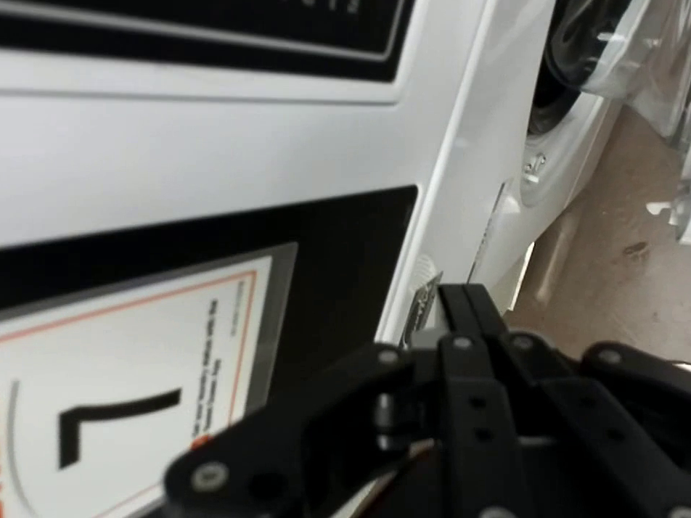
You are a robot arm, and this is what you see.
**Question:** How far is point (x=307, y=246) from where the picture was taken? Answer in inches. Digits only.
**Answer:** 6.2

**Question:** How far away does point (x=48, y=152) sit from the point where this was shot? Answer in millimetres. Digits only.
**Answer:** 94

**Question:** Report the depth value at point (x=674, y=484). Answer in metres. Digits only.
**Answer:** 0.074

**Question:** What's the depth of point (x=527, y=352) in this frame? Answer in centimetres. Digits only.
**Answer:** 12.2

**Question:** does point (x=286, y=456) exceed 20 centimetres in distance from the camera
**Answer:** no

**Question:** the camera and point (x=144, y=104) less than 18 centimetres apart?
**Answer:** yes

